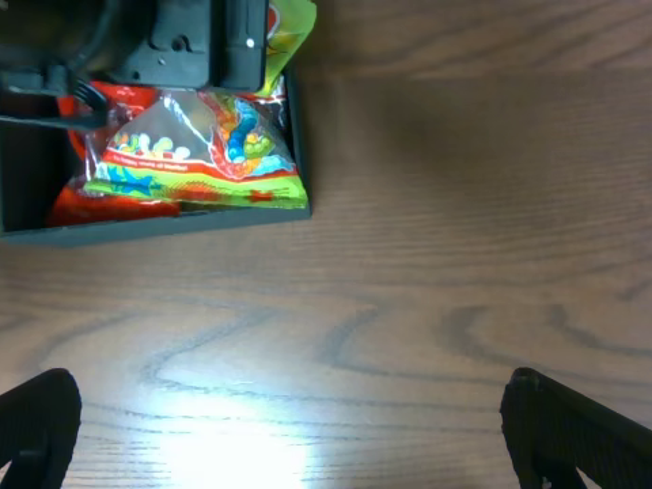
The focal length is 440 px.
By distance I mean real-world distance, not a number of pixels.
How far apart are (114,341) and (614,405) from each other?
376 mm

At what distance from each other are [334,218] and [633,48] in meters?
0.264

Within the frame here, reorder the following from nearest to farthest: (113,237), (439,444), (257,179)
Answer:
(257,179) → (113,237) → (439,444)

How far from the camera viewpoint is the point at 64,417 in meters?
0.087

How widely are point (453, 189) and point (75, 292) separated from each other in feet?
1.007

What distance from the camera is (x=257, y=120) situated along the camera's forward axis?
25.9 centimetres

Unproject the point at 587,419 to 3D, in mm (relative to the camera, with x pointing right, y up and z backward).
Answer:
(42, -28, -75)

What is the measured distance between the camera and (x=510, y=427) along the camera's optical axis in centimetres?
9.6

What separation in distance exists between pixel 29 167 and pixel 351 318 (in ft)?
0.841

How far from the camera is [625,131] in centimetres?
35.3

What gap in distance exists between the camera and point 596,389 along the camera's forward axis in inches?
13.29

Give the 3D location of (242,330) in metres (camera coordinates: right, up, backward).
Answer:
(-0.065, -0.066, -0.335)

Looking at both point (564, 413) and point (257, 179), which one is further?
point (257, 179)

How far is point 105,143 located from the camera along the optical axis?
0.897 ft

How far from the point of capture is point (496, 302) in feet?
1.118

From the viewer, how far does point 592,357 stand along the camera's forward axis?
1.112 feet
